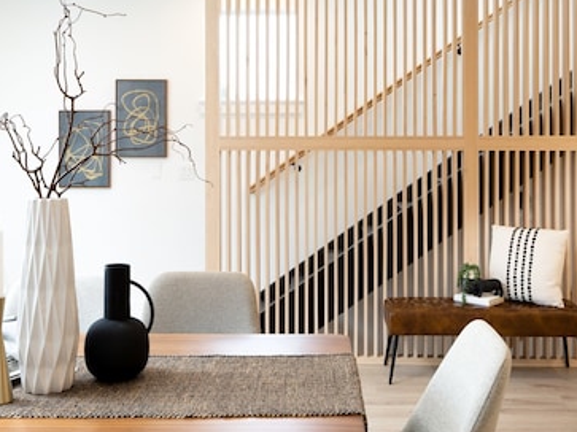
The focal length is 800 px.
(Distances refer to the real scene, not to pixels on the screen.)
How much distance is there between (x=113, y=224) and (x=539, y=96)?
330cm

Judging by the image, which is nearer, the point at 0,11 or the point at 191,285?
the point at 191,285

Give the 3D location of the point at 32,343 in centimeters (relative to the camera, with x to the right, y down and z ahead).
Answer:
(-59, 30, 184)

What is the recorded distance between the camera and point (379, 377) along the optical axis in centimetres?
469

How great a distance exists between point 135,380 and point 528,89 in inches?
147

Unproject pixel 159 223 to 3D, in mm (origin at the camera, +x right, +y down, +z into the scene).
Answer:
(-1011, 56, 6247)

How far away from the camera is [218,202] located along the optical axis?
4.93 m

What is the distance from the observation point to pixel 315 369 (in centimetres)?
212

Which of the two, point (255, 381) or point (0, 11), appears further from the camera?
point (0, 11)

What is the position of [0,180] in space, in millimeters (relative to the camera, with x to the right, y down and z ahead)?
(-2284, -284, 6290)

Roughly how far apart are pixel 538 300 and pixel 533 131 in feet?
3.60

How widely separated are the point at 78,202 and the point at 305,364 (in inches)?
175

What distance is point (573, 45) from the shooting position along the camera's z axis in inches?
196

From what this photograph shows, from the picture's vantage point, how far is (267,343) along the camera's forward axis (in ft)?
7.88

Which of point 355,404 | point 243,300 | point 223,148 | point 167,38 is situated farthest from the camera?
point 167,38

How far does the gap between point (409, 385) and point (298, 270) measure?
3.23 feet

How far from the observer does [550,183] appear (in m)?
5.01

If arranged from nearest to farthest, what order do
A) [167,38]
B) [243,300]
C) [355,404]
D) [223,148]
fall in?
[355,404], [243,300], [223,148], [167,38]

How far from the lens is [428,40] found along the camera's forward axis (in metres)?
5.28

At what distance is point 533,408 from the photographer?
408 cm

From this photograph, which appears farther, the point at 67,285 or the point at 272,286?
the point at 272,286

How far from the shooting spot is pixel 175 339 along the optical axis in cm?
248

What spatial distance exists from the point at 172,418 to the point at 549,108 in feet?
12.9
